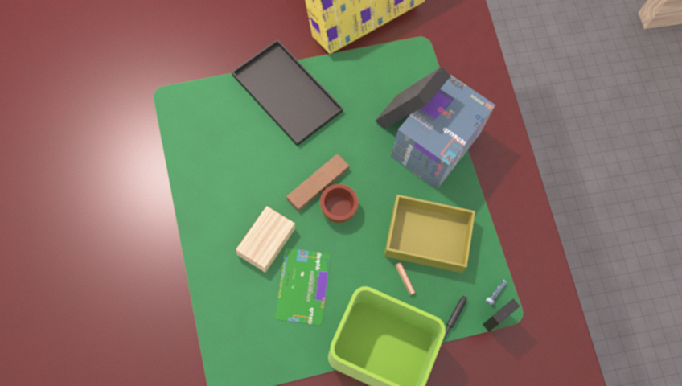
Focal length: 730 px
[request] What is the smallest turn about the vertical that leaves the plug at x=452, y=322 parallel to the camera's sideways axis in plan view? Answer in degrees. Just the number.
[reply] 60
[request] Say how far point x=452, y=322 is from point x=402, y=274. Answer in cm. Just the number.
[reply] 7.9
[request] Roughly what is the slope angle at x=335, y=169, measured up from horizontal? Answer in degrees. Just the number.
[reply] 1
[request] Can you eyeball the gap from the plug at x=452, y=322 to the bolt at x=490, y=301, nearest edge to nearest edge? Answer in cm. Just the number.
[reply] 2.2
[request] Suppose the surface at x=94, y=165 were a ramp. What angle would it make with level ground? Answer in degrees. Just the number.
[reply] 0
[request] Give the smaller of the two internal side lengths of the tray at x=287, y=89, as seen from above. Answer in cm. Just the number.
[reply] 7.3
